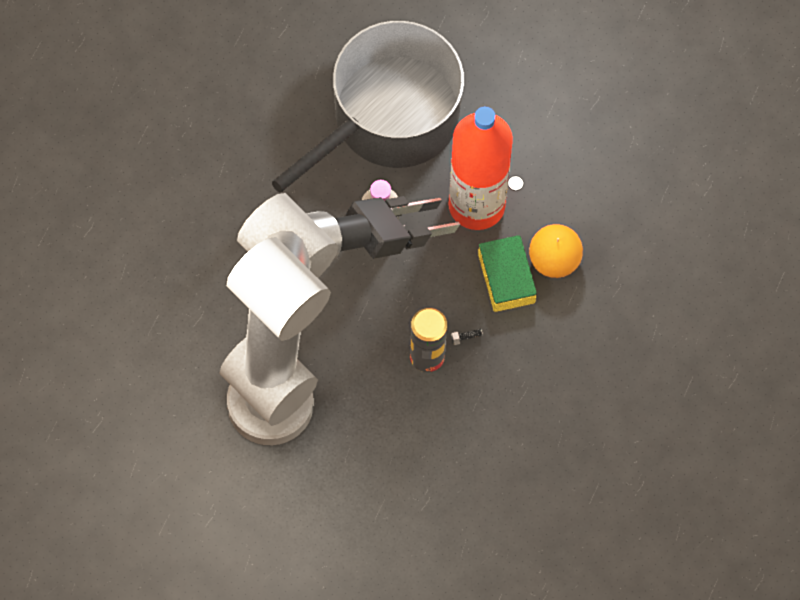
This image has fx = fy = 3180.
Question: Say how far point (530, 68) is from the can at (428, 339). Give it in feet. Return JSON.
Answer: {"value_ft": 2}

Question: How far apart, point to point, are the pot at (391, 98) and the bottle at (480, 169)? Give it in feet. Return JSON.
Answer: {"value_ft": 1}

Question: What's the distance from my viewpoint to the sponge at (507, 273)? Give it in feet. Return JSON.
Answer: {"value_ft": 16}

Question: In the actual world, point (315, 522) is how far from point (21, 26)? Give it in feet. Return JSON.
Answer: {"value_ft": 3}

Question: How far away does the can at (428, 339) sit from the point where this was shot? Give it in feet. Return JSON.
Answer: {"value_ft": 15}

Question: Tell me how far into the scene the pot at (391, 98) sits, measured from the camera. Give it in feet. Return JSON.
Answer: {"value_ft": 16}

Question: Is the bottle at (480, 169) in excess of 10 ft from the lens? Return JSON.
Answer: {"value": true}

